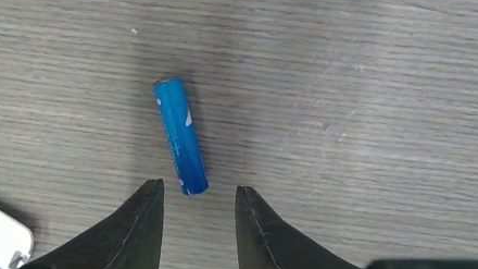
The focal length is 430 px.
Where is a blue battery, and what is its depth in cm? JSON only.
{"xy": [172, 98], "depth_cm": 14.6}
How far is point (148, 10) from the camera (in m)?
0.146
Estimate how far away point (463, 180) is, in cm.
15.9
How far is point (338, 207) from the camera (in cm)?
16.4
